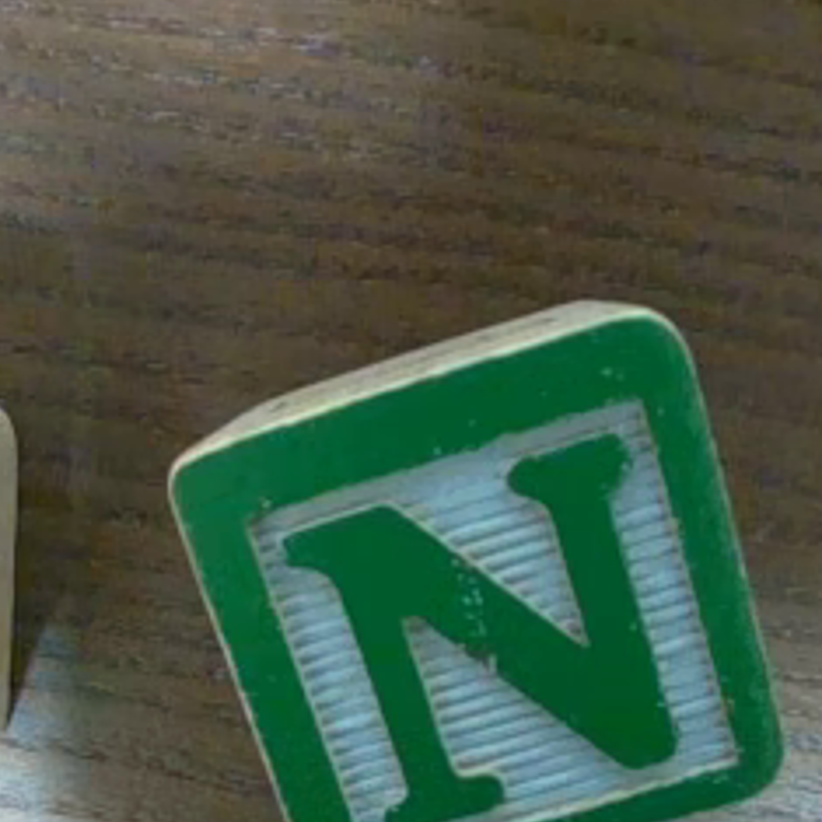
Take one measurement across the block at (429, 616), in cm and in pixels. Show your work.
Physical size ≈ 3.0 cm
Edge pixels: (237, 673), (734, 528)
Size in the image = √((734 - 237)² + (673 - 528)²) = 518 px
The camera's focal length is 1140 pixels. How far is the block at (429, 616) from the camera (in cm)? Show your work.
Distance from the camera = focal length × physical size / size in the image = 1140 × 3.0 / 518 = 6.6 cm
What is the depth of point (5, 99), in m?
0.088
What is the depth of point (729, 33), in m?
0.086
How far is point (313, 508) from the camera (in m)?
0.064
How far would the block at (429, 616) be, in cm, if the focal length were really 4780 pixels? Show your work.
Distance from the camera = focal length × physical size / size in the image = 4780 × 3.0 / 518 = 27.7 cm
